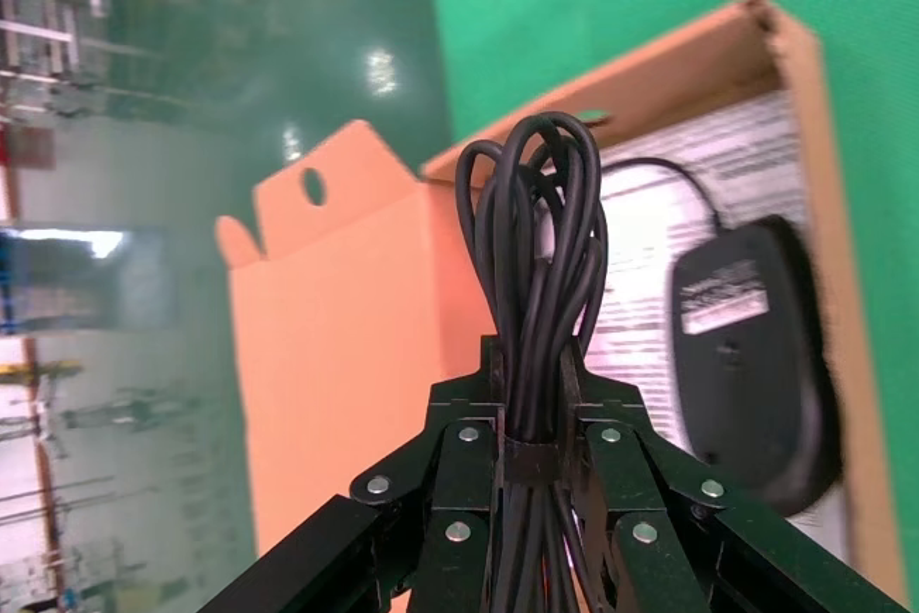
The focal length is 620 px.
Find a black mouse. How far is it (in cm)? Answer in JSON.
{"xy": [744, 367], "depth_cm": 20.6}
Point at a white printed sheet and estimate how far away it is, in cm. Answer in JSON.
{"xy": [704, 185], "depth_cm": 23.4}
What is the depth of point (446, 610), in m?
0.081
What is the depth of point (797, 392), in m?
0.191
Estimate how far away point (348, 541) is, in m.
0.094
